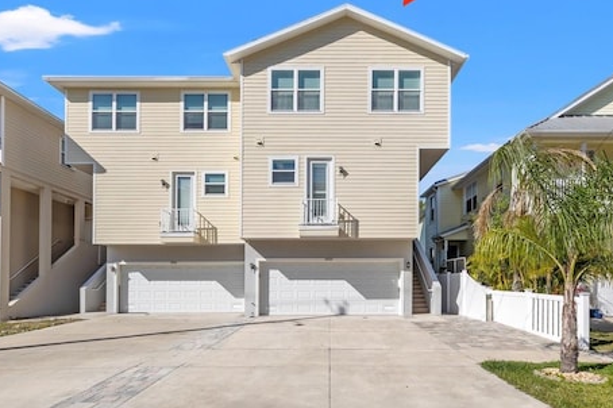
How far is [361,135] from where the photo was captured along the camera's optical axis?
19890mm

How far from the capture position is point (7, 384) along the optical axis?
9337 millimetres

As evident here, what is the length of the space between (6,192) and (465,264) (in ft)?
50.5

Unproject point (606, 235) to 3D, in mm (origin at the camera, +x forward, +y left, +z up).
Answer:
(8950, -4355, -460)

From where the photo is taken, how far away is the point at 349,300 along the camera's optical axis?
2091 cm

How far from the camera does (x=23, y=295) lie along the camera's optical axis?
21512mm

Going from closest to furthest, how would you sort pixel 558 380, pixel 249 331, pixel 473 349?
pixel 558 380
pixel 473 349
pixel 249 331

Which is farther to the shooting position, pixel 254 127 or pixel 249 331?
pixel 254 127

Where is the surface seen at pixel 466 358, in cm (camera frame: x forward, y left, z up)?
(1119, -285, -275)

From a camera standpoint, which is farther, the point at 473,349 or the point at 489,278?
the point at 489,278

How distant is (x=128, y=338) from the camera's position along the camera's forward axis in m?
15.0

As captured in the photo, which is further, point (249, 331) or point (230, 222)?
point (230, 222)

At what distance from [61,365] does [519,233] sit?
7.92 meters

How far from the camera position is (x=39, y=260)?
23135 millimetres

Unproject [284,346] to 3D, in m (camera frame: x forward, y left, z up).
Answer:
(13.14, 0.46, -2.94)

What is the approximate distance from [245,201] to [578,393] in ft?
43.6

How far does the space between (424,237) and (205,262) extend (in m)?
21.2

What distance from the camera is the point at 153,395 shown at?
837cm

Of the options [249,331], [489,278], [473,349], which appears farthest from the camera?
[489,278]

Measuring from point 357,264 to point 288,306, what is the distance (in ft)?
8.70

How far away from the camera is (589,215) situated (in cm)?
896

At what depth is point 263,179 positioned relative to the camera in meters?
19.9

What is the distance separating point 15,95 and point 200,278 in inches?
346
